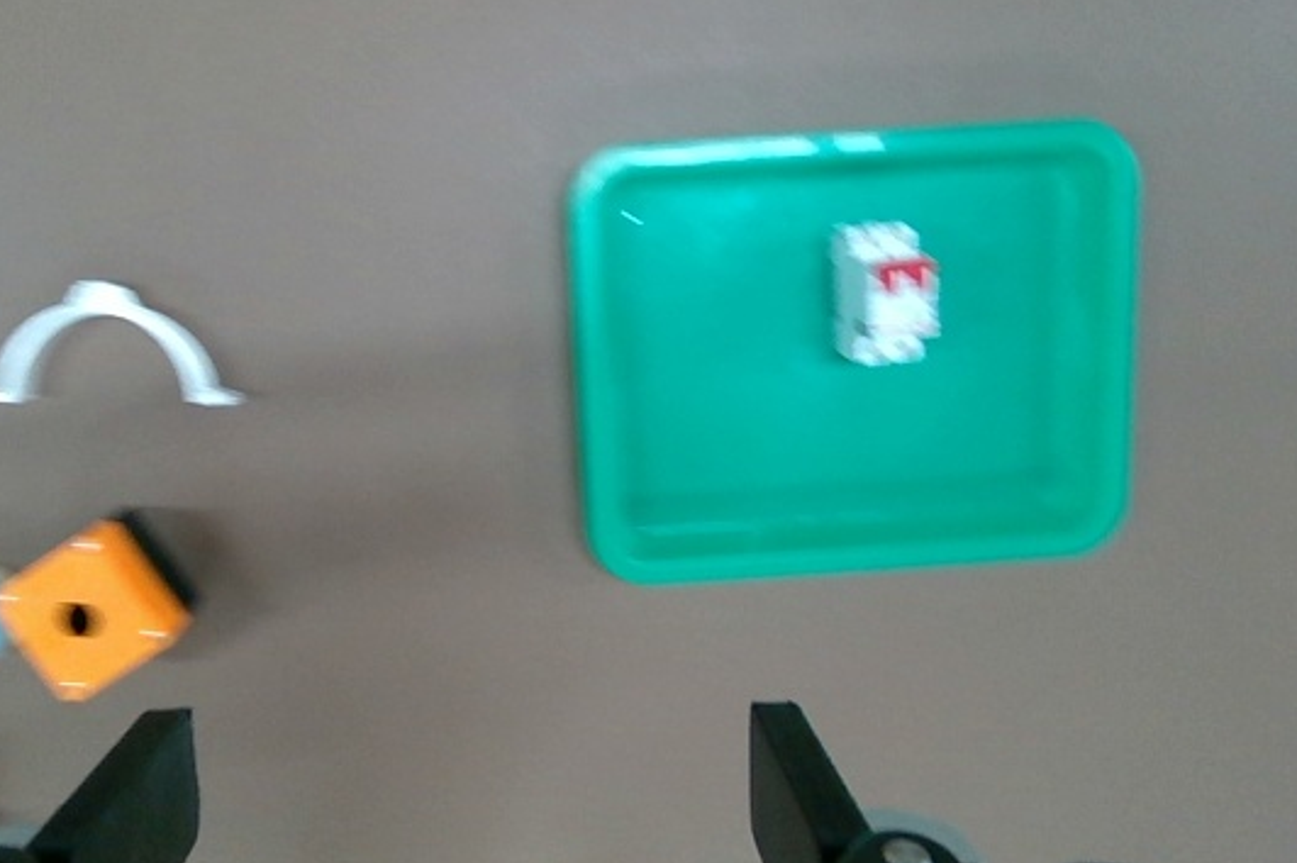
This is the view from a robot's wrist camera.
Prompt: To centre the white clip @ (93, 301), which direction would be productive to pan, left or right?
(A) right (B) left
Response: (B)

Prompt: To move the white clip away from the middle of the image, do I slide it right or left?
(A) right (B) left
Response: (B)

